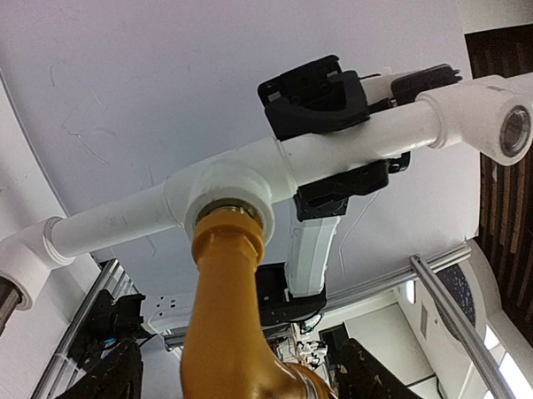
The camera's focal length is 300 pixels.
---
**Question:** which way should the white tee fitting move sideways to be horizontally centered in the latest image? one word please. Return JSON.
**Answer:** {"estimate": "right"}

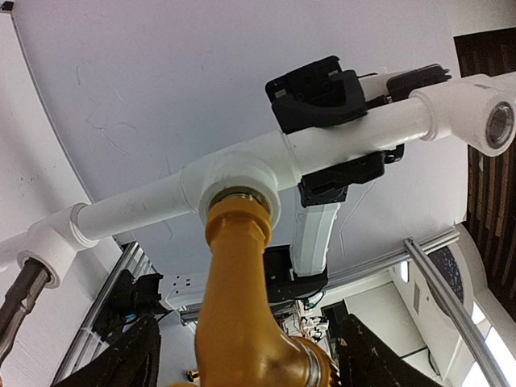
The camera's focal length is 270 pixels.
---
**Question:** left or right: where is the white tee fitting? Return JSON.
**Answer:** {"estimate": "left"}

